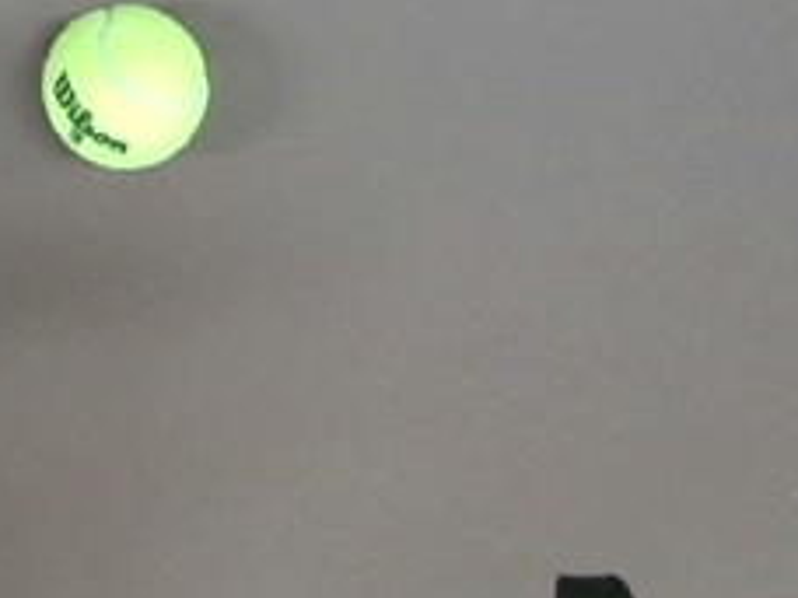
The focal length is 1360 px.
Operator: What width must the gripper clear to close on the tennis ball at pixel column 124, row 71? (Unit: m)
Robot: Approximately 0.066m.
